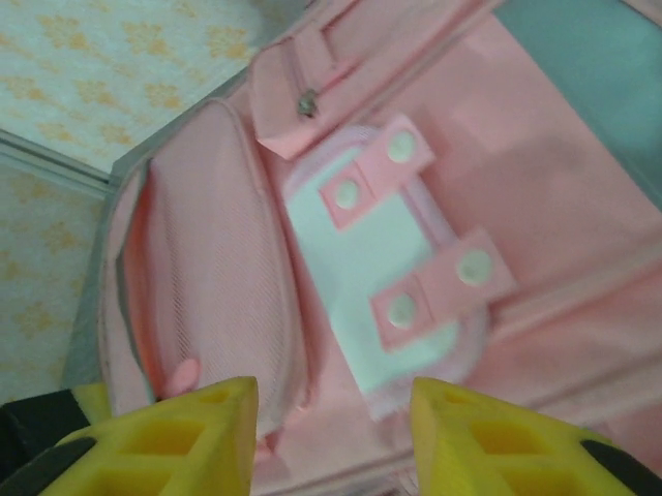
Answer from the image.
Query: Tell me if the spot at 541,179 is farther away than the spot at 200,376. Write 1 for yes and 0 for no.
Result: 0
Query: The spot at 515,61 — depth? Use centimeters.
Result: Somewhere near 15.7 cm.
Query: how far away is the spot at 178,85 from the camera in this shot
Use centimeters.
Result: It's 53.6 cm away.
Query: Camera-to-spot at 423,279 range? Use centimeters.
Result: Maybe 15.4 cm.
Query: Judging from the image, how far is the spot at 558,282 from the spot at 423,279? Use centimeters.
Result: It's about 4.5 cm.
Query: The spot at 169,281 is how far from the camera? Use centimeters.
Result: I'd say 26.2 cm.
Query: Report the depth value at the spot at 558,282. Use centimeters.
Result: Its depth is about 13.0 cm.
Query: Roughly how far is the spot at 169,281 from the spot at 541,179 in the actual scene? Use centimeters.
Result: About 22.2 cm apart.
